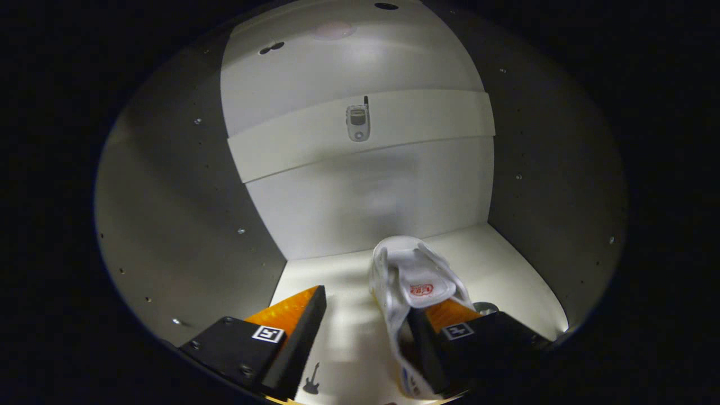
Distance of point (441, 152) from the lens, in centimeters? about 20.2 cm
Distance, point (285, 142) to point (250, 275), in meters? about 0.189 m
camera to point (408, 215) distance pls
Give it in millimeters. about 248 mm
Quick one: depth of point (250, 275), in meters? about 0.181 m
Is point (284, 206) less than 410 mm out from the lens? yes
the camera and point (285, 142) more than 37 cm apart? no
